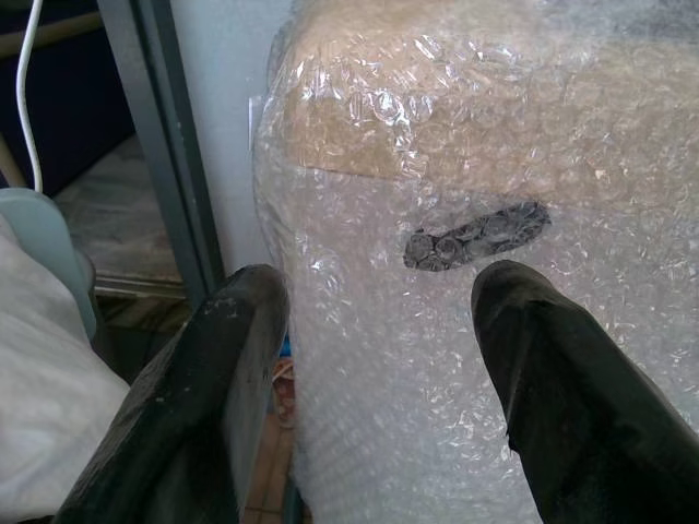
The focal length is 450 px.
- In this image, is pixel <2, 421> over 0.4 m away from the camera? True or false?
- false
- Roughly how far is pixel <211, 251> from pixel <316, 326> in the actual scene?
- 0.726 m
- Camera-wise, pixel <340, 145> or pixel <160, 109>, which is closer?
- pixel <340, 145>
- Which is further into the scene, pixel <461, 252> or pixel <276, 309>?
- pixel <461, 252>
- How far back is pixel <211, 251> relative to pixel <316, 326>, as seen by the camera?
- 0.672 m
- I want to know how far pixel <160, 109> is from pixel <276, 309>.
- 0.726 m
